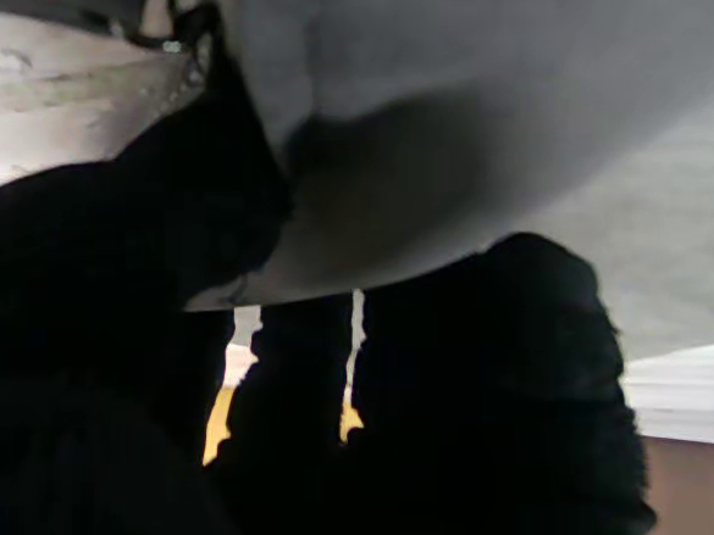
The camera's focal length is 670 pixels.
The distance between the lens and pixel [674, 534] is 0.550 m.
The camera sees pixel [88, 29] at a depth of 0.091 m.
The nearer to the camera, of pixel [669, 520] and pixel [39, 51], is pixel [39, 51].
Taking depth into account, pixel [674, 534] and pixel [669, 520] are 0.009 m apart.
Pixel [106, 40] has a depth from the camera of 0.093 m.
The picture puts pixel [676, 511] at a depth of 0.556 m.
